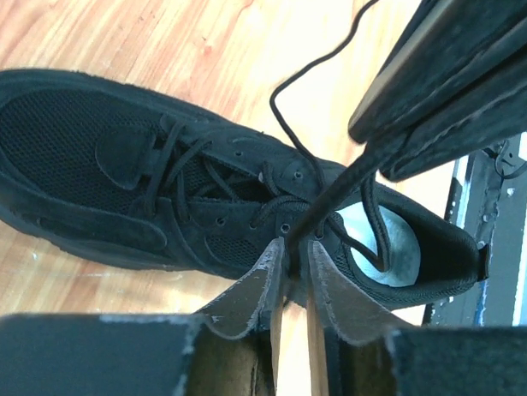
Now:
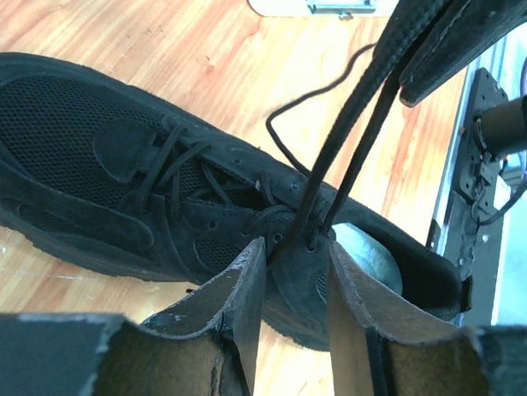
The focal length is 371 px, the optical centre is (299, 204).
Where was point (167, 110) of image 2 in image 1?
[165, 106]
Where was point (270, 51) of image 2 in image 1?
[269, 21]
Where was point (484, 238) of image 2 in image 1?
[509, 192]
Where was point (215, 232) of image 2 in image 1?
[223, 228]
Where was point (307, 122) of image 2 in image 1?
[312, 93]
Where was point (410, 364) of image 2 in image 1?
on the gripper
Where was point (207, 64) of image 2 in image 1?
[204, 46]
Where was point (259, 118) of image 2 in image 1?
[263, 96]
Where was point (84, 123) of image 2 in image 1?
[84, 134]
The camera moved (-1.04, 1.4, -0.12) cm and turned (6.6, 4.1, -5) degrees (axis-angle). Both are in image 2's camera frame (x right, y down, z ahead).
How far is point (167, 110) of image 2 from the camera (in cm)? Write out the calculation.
Same point in image 1: (165, 106)
Lens distortion: small
Without the rotation = (165, 106) rotated by (-6.6, -4.1, 5) degrees = (145, 136)
Disparity in y = 136 − 110 = 26 px
Pixels from centre = 136 − 204 = -68 px
Depth = (focal length × move down − pixels from centre × move ahead) ÷ disparity = (371 × 1.4 − (-68) × (-0.12)) ÷ 26 = (519.4 − 8.16) ÷ 26 = 511.24 ÷ 26 = 19.7 cm
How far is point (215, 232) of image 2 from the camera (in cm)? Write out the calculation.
Same point in image 1: (223, 228)
Lens distortion: small
Without the rotation = (223, 228) rotated by (-6.6, -4.1, 5) degrees = (190, 264)
Disparity in y = 264 − 232 = 32 px
Pixels from centre = 264 − 204 = 60 px
Depth = (focal length × move down − pixels from centre × move ahead) ÷ disparity = (371 × 1.4 − 60 × (-0.12)) ÷ 32 = (519.4 − (-7.2)) ÷ 32 = 526.6 ÷ 32 = 16.5 cm
